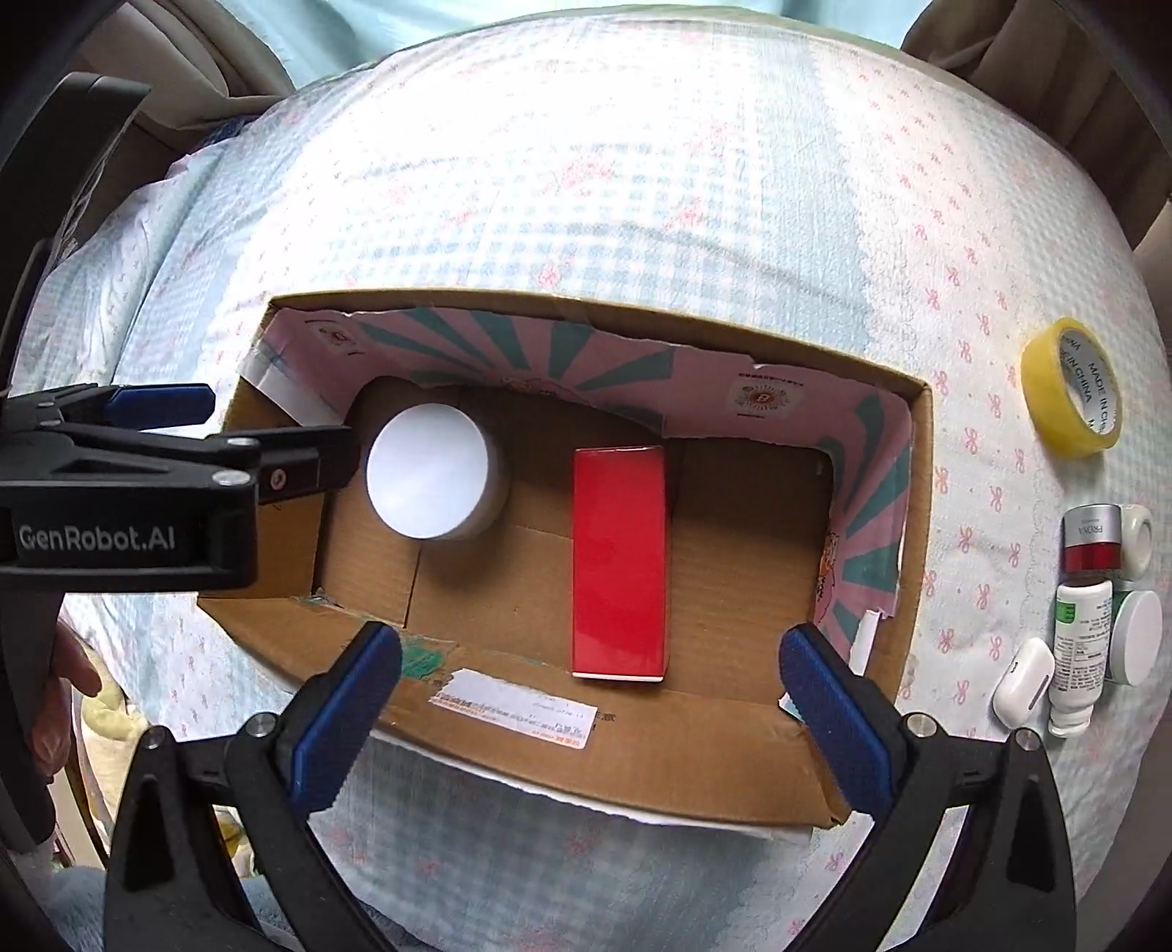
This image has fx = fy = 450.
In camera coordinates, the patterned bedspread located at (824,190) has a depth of 22.7 cm.
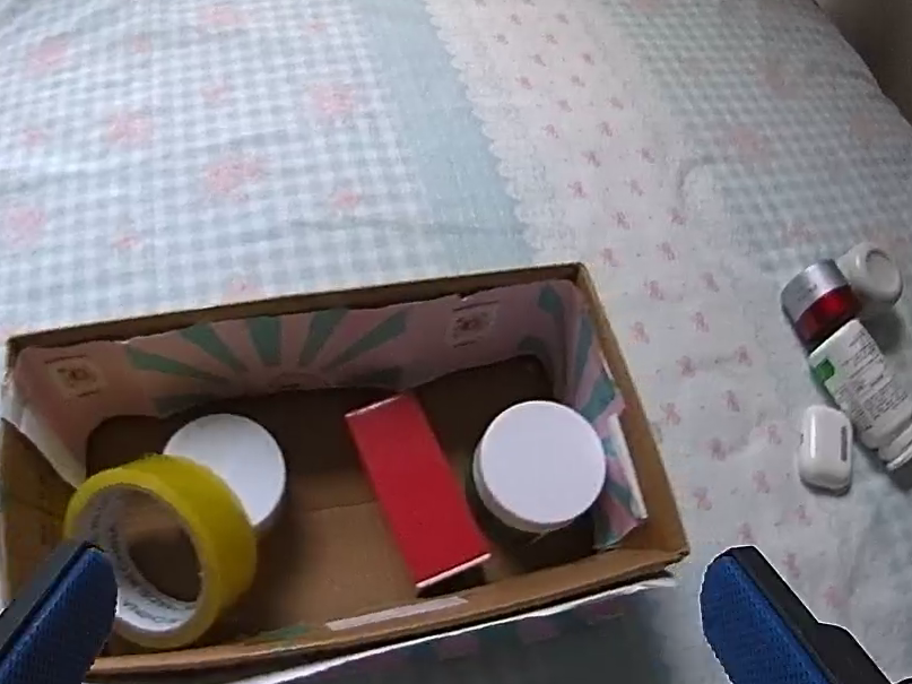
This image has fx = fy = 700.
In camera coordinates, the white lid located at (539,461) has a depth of 35.8 cm.
